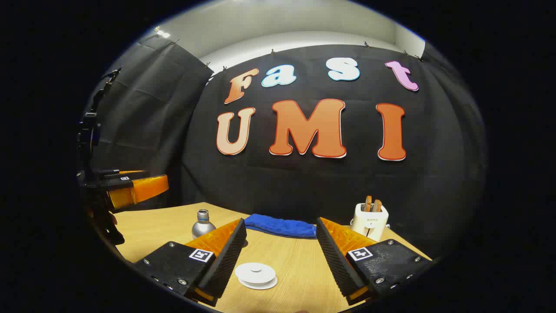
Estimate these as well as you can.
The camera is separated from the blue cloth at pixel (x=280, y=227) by 0.656 metres.
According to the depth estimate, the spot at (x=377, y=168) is 0.518 metres from the camera.
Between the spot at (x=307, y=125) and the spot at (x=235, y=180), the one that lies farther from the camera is the spot at (x=235, y=180).
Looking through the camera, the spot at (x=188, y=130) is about 0.983 metres away.
